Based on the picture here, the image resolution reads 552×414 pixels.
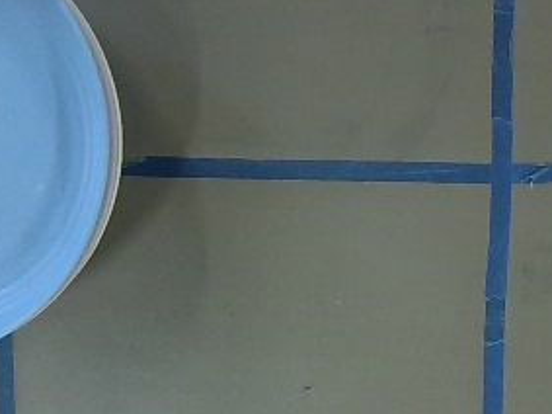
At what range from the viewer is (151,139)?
1.514 feet

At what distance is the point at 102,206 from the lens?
1.390ft

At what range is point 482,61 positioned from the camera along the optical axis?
434 mm

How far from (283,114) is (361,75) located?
0.043 meters

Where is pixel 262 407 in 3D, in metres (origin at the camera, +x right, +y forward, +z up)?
(-0.007, 0.461, -0.101)

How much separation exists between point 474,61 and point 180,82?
14.4 cm

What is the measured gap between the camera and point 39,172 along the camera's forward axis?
45.7cm

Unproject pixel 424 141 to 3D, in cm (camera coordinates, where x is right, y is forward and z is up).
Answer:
(7.2, 44.0, 3.2)

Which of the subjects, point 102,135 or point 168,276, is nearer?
point 102,135

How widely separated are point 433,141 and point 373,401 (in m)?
0.134

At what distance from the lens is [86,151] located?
17.07 inches

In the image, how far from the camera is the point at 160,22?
0.456 m

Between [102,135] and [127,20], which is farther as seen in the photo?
[127,20]

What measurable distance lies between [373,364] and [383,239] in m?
0.063

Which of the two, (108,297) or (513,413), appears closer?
(513,413)

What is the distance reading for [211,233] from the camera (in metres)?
0.459

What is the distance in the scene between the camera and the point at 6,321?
0.440 m

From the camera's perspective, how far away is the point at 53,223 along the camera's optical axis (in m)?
0.452

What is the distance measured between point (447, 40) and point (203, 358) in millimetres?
199

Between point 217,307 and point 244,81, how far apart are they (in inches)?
4.45

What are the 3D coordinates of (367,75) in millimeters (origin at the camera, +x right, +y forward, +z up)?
(45, 443, 64)
